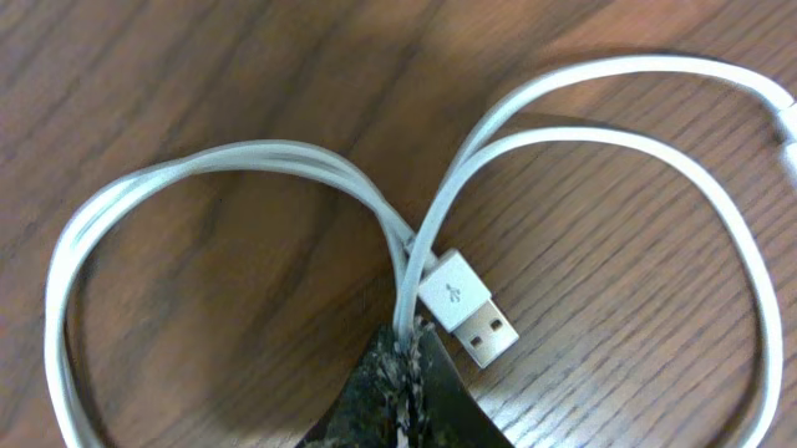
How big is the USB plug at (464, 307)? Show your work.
Real size ≈ 2.6 cm
Endpoints: (434, 268), (500, 352)
Size in pixels = sqrt((500 - 434)^2 + (352 - 268)^2) = 107 px
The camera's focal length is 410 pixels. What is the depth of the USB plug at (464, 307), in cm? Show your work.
Distance = focal length * real size / size in pixels = 410 * 2.6 / 107 = 10.0 cm
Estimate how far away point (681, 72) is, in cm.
9.5
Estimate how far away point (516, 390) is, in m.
0.098
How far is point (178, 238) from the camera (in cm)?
9.7
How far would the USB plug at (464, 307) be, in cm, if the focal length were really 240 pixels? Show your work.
Distance = focal length * real size / size in pixels = 240 * 2.6 / 107 = 5.8 cm
